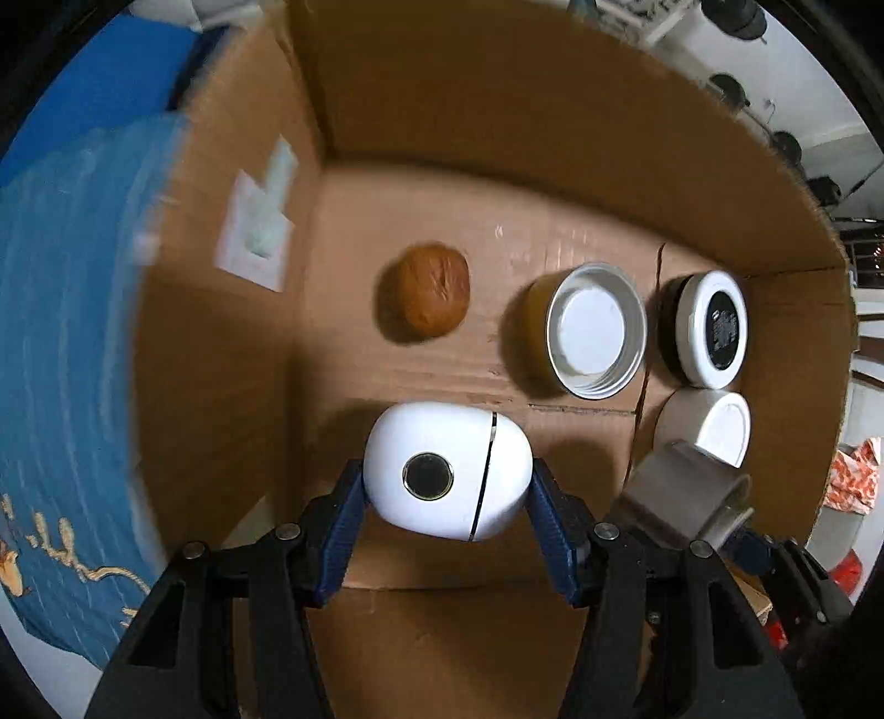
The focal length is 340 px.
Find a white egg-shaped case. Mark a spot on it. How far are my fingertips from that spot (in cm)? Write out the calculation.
Where the fingertips would meet: at (443, 462), depth: about 13.1 cm
White egg-shaped case: at (447, 470), depth: about 8.6 cm
Ahead = object depth - fingertip depth = 8.6 - 13.1 = -4.5 cm
Right of the fingertips: about 0.1 cm
Down from the fingertips: about -1.0 cm
Distance = sqrt(ahead^2 + right^2 + down^2) = sqrt((-4.5)^2 + 0.1^2 + (-1.0)^2) = 4.6 cm
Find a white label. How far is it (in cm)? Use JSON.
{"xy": [256, 220], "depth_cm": 8.6}
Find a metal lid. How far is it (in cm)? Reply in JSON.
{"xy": [597, 331], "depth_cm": 14.4}
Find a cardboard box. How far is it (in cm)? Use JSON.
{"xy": [497, 111], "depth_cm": 9.9}
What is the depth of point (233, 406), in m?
0.09
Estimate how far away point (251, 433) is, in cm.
10.6
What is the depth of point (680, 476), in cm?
10.6
